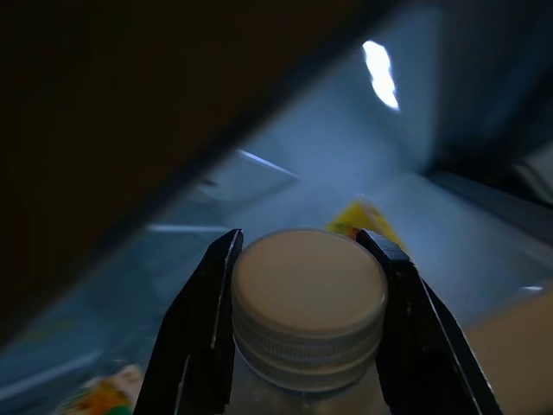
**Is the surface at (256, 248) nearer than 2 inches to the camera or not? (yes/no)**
no

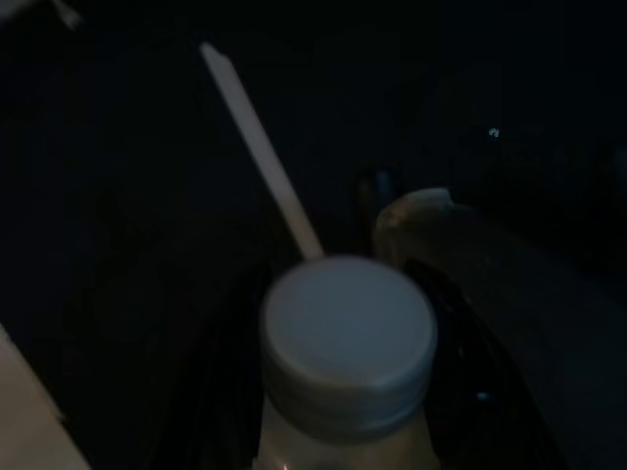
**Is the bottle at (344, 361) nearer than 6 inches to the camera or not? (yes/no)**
yes

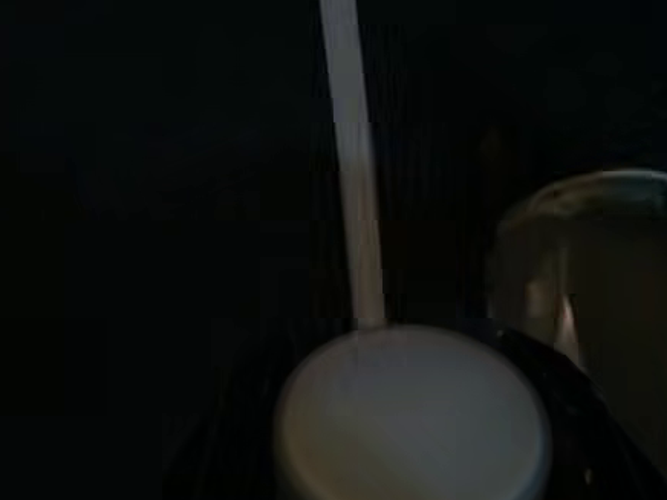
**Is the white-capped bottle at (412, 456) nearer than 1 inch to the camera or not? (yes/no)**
no

